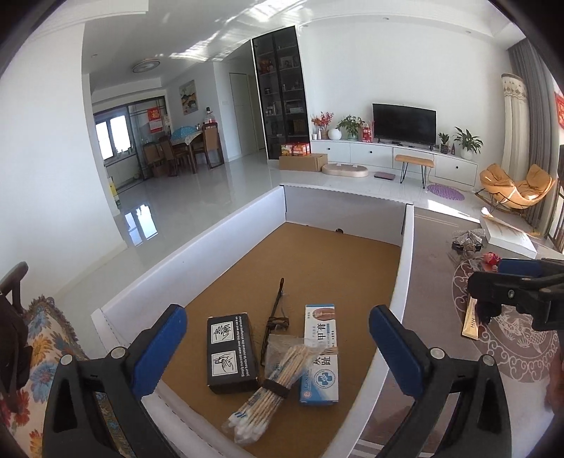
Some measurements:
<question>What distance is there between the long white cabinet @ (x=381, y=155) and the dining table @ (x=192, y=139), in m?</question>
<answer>3.3 meters</answer>
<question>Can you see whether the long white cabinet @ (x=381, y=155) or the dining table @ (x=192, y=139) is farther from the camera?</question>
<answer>The dining table</answer>
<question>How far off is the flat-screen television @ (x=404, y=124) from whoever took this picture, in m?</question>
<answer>2.2 meters</answer>
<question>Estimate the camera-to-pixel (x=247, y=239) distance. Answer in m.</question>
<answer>0.4 meters</answer>
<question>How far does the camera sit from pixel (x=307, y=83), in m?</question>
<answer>2.5 meters</answer>
